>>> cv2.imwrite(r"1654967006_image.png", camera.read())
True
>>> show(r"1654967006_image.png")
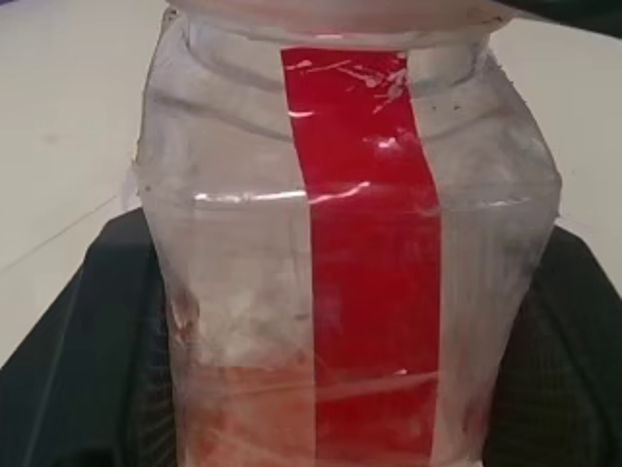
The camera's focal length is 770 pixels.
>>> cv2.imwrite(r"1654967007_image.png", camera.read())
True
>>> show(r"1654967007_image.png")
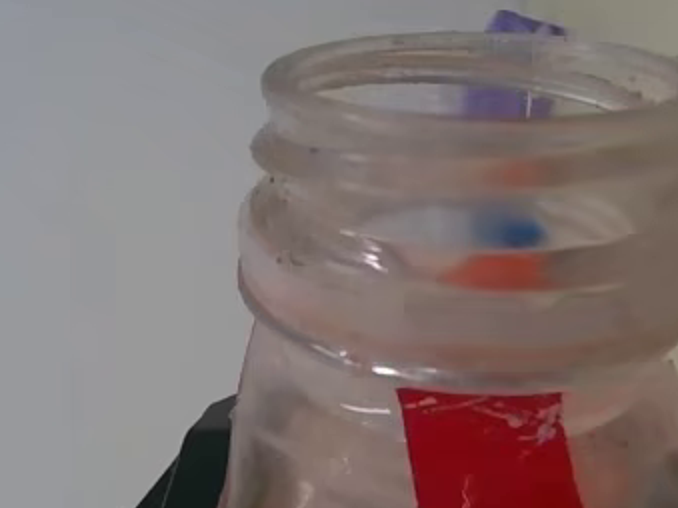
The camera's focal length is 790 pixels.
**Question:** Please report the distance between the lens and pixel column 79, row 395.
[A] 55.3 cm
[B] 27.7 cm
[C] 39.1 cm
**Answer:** A

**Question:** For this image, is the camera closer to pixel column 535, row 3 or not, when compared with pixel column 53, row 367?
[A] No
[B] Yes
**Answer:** A

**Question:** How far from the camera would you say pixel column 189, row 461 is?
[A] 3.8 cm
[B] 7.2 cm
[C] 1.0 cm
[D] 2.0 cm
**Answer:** B

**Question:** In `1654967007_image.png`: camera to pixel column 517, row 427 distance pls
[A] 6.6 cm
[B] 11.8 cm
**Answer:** A

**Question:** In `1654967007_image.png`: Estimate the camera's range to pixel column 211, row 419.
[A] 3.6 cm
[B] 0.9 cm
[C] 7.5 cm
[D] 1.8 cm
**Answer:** C

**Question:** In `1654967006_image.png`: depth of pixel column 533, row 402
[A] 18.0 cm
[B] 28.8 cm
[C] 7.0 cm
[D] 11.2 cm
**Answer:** C

